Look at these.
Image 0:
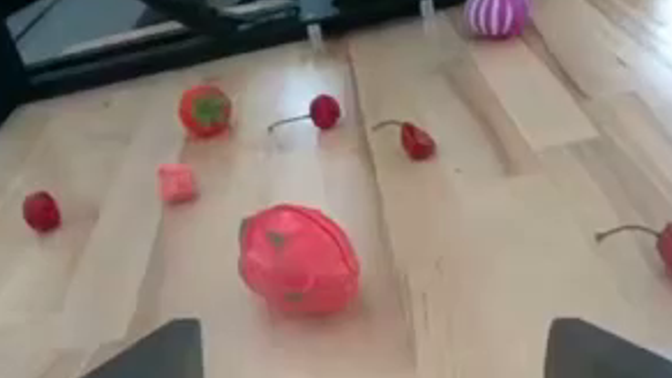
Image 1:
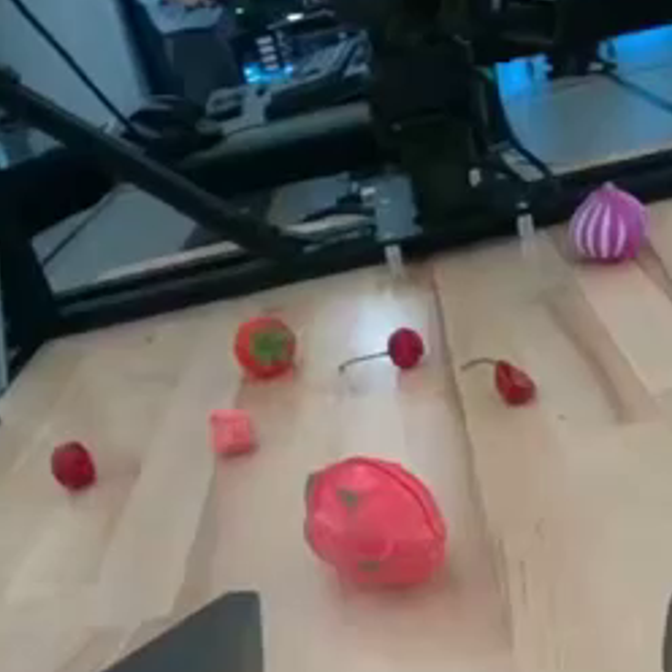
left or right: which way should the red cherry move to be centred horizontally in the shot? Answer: Right
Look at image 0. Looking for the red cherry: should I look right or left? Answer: Left
